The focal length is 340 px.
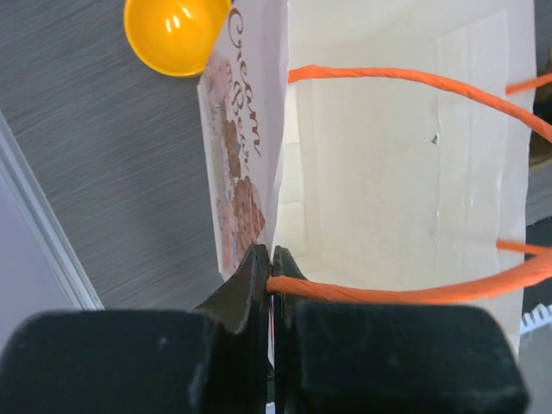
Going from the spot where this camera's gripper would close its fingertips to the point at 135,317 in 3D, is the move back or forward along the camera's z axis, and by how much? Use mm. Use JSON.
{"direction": "back", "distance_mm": 115}

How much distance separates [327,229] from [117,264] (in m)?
0.29

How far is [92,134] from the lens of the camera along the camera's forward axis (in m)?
0.41

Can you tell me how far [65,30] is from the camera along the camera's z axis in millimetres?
398

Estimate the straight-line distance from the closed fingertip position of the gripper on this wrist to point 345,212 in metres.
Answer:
0.14

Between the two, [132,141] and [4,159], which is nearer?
[132,141]

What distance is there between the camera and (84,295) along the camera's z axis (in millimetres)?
442

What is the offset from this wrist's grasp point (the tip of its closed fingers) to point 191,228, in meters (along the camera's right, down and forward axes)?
(-0.103, 0.006, 0.273)

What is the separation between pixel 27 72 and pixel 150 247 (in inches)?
10.14

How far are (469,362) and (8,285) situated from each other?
0.53 metres

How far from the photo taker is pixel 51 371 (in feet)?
0.10

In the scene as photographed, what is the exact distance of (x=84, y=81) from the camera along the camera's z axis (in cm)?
40.5

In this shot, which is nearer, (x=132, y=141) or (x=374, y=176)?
(x=374, y=176)

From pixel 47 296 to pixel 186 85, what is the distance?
1.109ft

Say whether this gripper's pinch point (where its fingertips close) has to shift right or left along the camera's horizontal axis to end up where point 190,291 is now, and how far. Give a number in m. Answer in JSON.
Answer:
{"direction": "left", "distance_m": 0.107}

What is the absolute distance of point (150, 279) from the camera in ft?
1.42

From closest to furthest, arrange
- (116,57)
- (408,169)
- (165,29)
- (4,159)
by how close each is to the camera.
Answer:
(408,169), (165,29), (116,57), (4,159)

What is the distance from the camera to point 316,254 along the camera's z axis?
28.1 cm

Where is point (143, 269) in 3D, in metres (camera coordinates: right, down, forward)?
(-0.170, 0.077, 0.430)

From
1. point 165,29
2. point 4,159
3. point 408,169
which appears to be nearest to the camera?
point 408,169

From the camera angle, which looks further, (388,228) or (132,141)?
(132,141)

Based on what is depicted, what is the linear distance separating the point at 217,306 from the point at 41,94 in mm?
456

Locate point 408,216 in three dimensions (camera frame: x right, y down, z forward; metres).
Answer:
(0.096, 0.005, 0.247)

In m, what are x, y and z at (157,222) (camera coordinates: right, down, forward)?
(-0.149, 0.017, 0.422)

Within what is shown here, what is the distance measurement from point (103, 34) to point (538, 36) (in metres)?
0.51

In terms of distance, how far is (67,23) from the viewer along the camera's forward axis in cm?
39.7

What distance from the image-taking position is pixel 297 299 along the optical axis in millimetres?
86
